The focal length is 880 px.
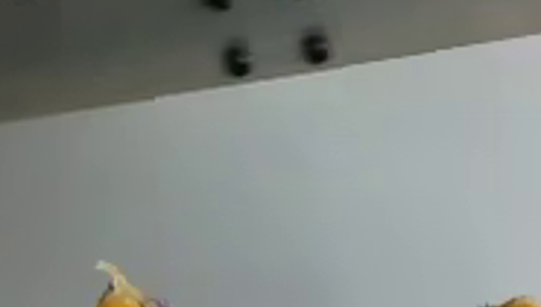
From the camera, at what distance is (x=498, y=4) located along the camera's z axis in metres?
0.31

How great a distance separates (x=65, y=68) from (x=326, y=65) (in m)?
0.10

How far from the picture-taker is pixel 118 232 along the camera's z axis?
0.73m

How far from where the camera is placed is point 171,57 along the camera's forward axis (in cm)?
32.8

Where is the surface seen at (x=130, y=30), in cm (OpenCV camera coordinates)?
(-5.0, -4.4, 31.8)

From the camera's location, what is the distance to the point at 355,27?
0.32 m

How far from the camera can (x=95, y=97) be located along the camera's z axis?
0.34 m

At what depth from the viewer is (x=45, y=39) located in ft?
1.05

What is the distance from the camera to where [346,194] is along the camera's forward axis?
2.380 feet

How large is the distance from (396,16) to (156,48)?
88mm

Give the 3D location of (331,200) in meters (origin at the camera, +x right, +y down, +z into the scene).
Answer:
(0.051, 0.039, 0.725)

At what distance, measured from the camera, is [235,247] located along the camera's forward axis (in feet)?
2.34

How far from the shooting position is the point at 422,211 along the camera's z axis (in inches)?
28.05

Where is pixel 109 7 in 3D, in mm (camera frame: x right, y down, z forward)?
(-55, -50, 310)
